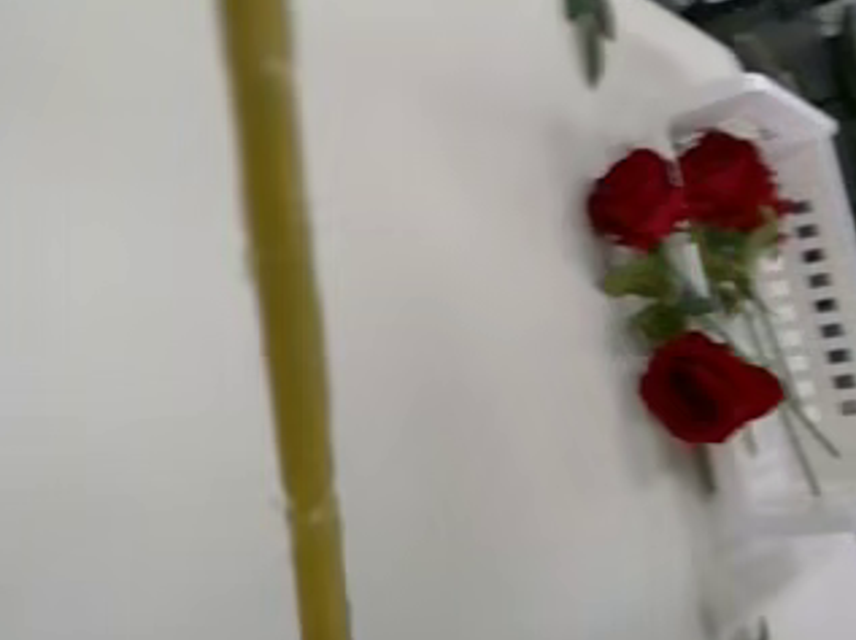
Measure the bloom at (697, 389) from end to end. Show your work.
Actual size ≈ 8.0 cm
Edge pixels: (651, 362), (749, 420)
Size in pixels = √((749 - 651)² + (420 - 362)²) = 114 px
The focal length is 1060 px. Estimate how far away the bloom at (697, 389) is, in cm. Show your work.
Depth = focal length · actual size / size in pixels = 1060 · 8.0 / 114 = 74.4 cm
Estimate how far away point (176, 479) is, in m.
0.426
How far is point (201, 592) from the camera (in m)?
0.419
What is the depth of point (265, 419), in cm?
47.6
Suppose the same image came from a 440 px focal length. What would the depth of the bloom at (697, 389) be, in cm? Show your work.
Depth = focal length · actual size / size in pixels = 440 · 8.0 / 114 = 30.9 cm
